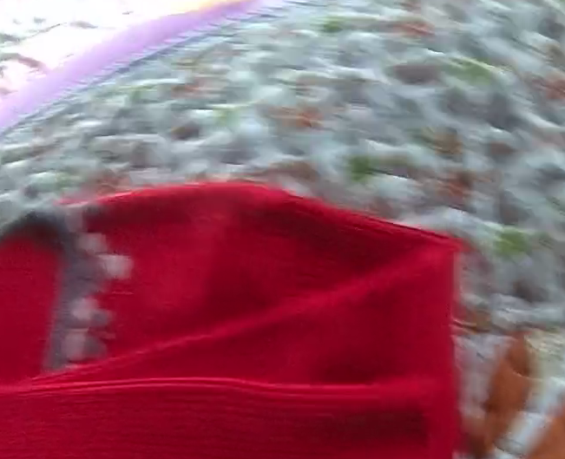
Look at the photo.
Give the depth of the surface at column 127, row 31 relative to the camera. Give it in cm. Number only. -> 30.7
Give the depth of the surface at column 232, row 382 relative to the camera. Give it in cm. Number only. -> 18.0
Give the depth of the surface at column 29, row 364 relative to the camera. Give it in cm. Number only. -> 23.7
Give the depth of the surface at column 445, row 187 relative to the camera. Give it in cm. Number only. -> 19.2
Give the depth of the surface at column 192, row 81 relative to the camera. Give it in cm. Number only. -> 24.1
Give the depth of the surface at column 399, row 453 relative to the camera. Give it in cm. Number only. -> 15.5
